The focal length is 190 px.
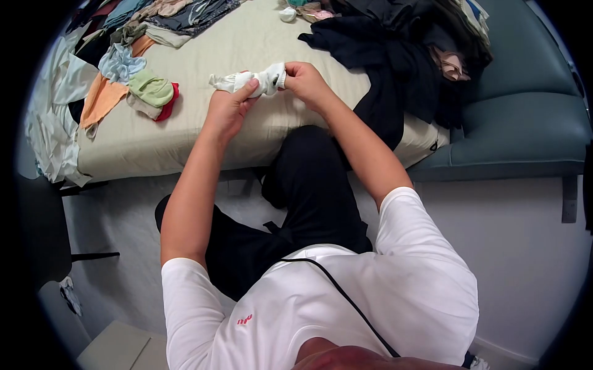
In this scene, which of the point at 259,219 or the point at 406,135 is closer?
the point at 406,135

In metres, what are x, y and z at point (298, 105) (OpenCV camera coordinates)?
(-0.024, -0.195, 0.426)

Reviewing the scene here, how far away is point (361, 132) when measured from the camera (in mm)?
347

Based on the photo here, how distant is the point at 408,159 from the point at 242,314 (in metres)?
0.73

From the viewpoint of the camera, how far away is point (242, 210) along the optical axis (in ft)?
2.83

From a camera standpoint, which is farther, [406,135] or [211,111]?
[406,135]

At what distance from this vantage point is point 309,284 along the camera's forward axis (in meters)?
0.26

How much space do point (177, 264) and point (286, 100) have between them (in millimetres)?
413

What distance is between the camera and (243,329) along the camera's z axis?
7.26 inches

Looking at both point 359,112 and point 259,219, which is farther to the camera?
point 259,219

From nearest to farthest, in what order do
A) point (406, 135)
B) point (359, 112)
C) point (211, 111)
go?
point (211, 111) < point (359, 112) < point (406, 135)

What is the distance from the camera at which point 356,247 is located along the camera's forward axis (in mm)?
488

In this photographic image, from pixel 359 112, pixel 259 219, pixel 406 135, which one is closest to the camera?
pixel 359 112

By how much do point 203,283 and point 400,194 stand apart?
0.38 m

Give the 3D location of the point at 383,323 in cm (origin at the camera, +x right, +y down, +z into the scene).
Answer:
(8.2, 15.2, 15.8)

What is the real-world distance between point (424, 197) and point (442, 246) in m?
0.86

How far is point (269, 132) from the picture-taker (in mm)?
436

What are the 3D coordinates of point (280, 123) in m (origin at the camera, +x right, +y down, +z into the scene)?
(-0.066, -0.148, 0.425)

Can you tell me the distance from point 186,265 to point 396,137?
0.60 m

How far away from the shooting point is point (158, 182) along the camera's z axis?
68.3 cm

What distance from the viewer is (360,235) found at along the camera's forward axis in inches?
19.59

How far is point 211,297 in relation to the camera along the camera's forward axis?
0.766ft

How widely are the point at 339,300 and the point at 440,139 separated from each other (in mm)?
644
